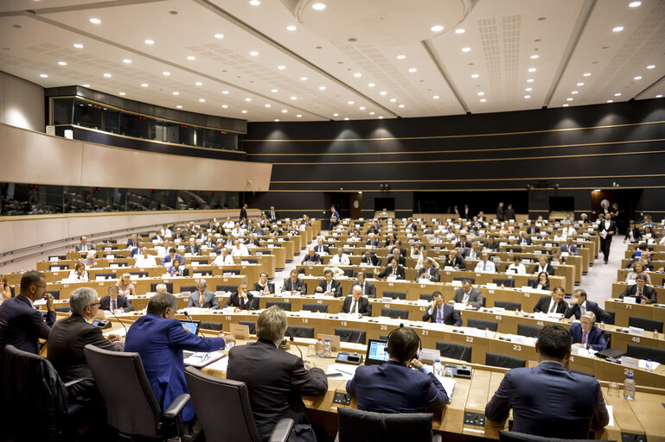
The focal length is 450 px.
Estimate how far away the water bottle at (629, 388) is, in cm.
332.6
